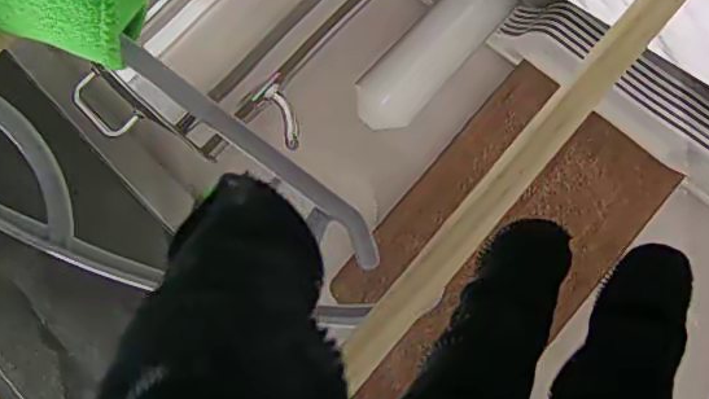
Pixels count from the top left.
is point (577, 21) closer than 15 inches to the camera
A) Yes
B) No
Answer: B) No
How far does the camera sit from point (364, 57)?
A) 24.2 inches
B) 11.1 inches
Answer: A) 24.2 inches
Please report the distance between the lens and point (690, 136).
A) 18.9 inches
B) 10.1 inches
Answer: A) 18.9 inches
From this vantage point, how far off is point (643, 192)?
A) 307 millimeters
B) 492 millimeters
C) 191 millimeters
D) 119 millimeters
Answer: B) 492 millimeters
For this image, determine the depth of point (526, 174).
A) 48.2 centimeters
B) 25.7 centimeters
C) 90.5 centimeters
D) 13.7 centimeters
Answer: B) 25.7 centimeters
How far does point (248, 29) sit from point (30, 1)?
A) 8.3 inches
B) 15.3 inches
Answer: B) 15.3 inches
